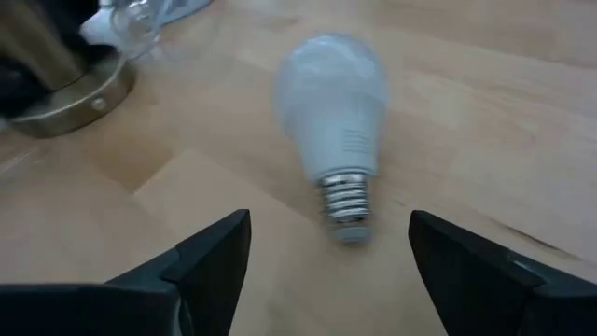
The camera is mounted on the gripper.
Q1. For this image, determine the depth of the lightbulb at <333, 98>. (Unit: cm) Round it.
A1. 13

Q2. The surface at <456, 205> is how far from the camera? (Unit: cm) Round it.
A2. 14

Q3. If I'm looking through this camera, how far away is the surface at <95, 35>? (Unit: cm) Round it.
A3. 31

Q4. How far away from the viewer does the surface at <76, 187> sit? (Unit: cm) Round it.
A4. 19

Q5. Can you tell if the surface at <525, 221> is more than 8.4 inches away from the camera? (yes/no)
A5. no

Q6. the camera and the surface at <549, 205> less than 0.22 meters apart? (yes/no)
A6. yes

